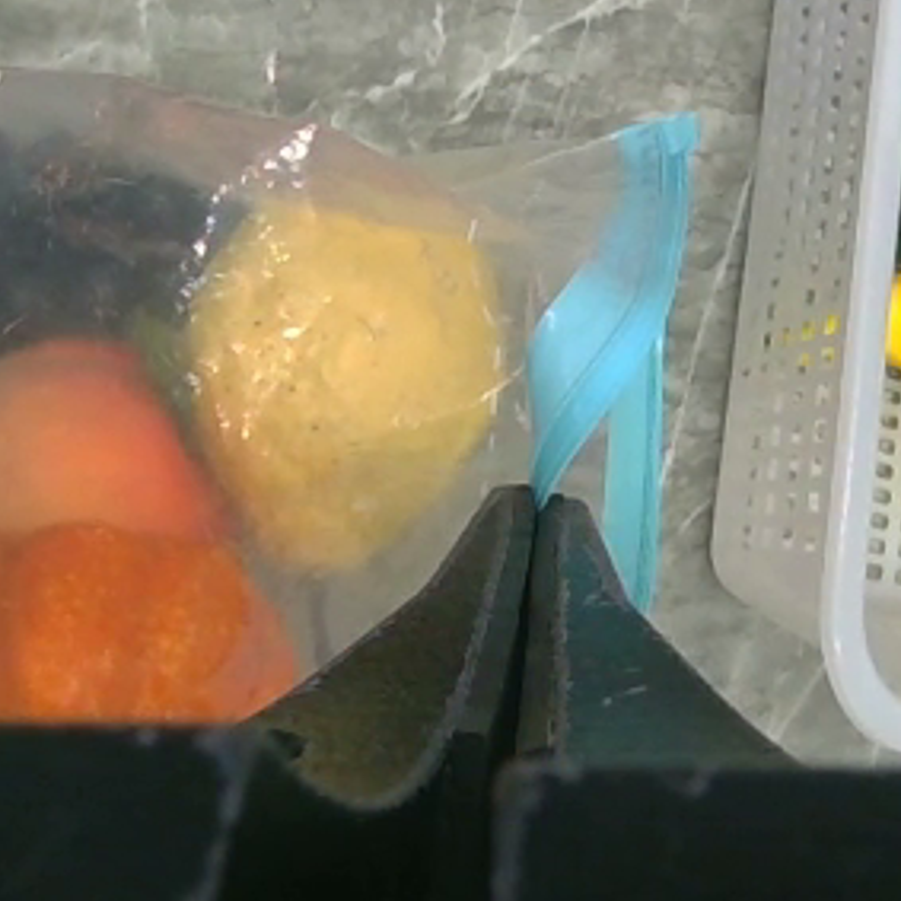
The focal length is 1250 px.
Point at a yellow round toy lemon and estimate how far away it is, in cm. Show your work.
Location: (345, 383)
Opposite edges: (347, 211), (347, 568)
Apparent size = 568 - 211 = 357 px
Physical size ≈ 7.7 cm
Depth = focal length * physical size / apparent size = 1250 * 7.7 / 357 = 27.0 cm
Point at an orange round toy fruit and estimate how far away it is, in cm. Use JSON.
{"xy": [116, 628], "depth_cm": 21.7}
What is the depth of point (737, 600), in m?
0.436
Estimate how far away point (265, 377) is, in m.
0.256
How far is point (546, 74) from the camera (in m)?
0.406
